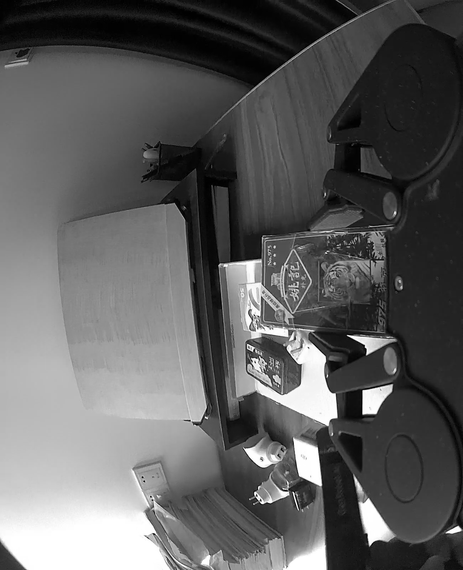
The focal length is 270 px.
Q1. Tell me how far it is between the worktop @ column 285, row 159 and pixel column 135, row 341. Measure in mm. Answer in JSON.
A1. {"answer_mm": 379}

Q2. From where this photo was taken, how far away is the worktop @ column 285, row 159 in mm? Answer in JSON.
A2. {"answer_mm": 334}

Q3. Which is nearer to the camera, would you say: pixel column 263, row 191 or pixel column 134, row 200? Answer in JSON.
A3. {"answer": "pixel column 263, row 191"}

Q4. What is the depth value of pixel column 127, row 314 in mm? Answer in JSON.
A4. {"answer_mm": 425}

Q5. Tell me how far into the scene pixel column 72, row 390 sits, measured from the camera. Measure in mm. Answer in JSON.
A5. {"answer_mm": 451}

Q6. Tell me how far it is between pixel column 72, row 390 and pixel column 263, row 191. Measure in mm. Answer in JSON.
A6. {"answer_mm": 554}

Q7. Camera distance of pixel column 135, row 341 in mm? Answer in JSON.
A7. {"answer_mm": 428}

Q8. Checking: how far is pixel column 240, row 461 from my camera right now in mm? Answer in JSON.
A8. {"answer_mm": 533}

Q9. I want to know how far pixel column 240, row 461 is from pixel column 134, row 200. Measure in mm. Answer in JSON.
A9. {"answer_mm": 653}

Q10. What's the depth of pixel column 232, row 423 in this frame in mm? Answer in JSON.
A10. {"answer_mm": 481}

